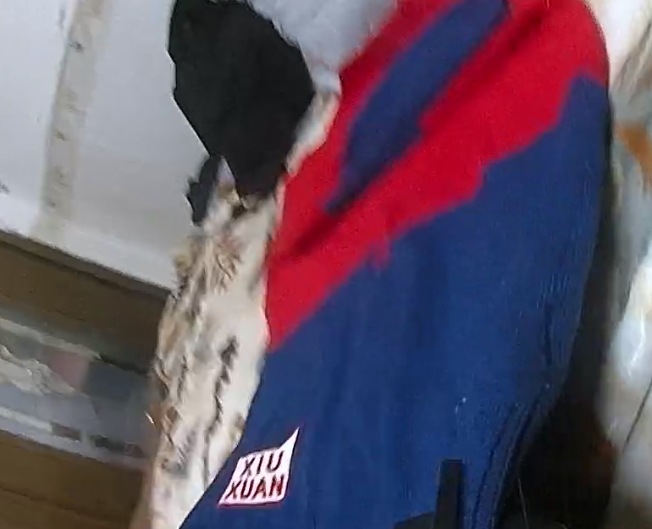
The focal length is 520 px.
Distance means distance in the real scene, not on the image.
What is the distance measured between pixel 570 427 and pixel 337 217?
1.080 ft

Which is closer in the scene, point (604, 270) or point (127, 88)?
point (604, 270)

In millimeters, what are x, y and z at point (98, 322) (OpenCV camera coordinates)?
(-722, 151, 1518)

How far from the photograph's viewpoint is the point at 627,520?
0.411 feet

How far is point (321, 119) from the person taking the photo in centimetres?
70.7

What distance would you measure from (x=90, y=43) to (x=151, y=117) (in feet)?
0.875

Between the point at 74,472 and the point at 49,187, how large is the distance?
0.828 metres

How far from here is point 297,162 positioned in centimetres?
70.5

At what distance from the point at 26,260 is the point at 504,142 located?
1620mm

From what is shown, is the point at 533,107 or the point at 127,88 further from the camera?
the point at 127,88

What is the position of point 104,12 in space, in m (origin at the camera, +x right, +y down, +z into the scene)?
(-0.544, -0.578, 1.027)

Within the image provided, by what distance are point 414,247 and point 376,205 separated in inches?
4.07

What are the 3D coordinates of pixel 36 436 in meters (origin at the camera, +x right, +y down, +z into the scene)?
(-0.848, 0.427, 1.252)

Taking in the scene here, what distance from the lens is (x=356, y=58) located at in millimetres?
553

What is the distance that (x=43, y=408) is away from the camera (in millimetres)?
1305

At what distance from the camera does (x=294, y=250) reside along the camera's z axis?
513 millimetres

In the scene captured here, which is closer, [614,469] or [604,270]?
[614,469]

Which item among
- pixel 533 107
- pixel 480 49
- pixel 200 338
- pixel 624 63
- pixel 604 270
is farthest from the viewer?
pixel 200 338

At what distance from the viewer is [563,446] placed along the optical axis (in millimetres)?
153

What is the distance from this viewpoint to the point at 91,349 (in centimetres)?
147.0

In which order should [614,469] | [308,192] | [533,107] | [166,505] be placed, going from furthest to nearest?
1. [166,505]
2. [308,192]
3. [533,107]
4. [614,469]

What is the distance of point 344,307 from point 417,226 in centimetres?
8.7

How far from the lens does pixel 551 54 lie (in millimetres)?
255
